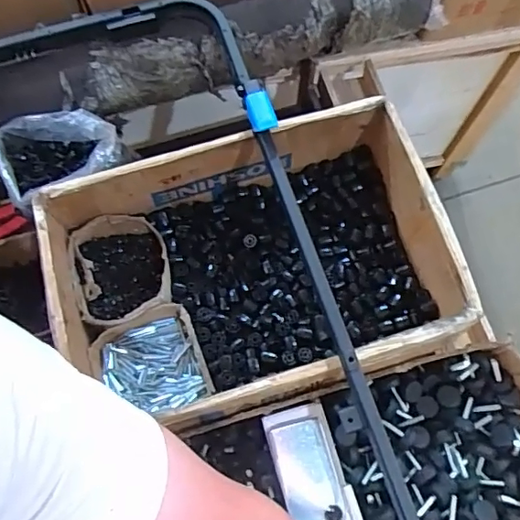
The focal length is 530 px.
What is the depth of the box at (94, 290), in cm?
81.4
